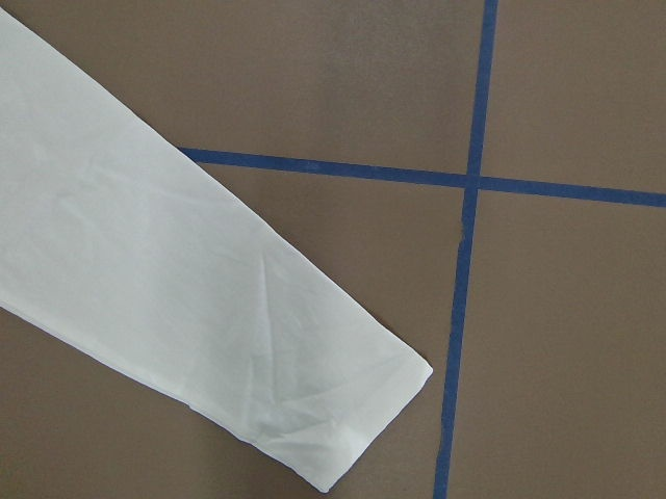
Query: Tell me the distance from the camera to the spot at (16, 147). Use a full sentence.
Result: Along the camera's viewing axis, the spot at (16, 147) is 375 mm out.
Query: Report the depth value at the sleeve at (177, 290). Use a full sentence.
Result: The sleeve at (177, 290) sits 366 mm from the camera.
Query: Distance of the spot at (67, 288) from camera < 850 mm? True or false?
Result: true
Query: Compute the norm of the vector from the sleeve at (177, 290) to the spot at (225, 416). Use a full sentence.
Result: The estimated distance from the spot at (225, 416) to the sleeve at (177, 290) is 101 mm.
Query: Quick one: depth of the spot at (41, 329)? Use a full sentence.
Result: In this image, the depth of the spot at (41, 329) is roughly 370 mm.
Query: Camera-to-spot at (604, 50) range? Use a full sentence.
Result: Looking through the camera, the spot at (604, 50) is about 359 mm away.
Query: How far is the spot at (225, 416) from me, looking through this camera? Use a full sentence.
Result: Looking through the camera, the spot at (225, 416) is about 360 mm away.
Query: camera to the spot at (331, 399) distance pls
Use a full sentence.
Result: The spot at (331, 399) has a depth from the camera of 356 mm.
